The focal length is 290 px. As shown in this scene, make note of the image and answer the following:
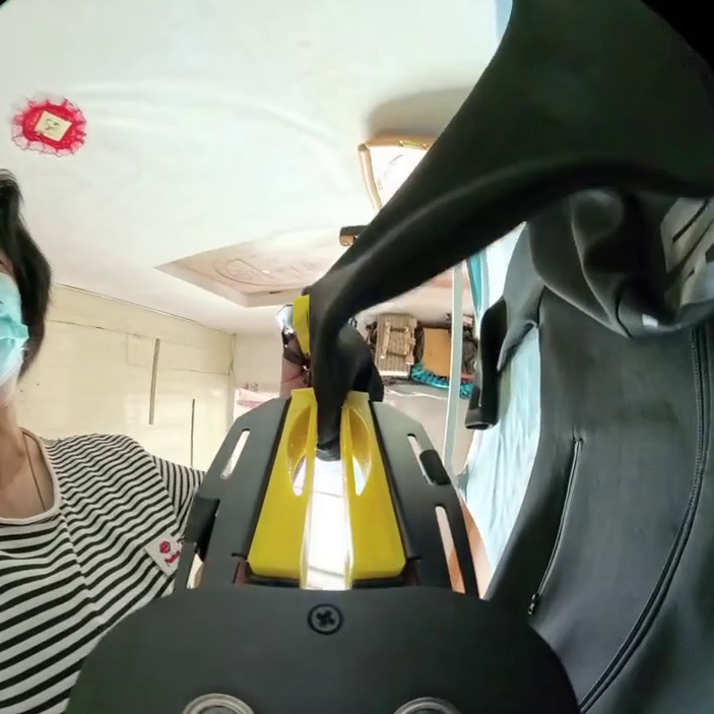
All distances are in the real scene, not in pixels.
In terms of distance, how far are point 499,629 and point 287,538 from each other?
51 mm

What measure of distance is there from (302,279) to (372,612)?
70.40 inches

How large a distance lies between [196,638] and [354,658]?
0.094ft

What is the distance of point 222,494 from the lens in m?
0.07

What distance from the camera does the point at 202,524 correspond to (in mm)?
58

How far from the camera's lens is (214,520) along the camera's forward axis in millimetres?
60

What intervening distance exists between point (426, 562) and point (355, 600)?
0.02 metres

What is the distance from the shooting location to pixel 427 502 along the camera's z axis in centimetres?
7.0

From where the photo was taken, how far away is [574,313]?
243 mm

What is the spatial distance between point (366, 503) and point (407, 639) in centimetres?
3.8

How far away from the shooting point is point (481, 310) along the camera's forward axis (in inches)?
29.28

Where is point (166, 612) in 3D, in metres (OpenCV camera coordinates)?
(-0.035, 0.046, 0.032)

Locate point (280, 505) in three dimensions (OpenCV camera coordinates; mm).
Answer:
(-20, 38, 66)

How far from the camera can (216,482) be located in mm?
69

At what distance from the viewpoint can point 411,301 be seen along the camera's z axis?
182.5cm

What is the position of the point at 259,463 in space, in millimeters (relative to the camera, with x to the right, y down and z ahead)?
(-28, 31, 77)

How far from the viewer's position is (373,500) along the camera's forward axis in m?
0.07

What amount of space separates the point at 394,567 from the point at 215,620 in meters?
0.04
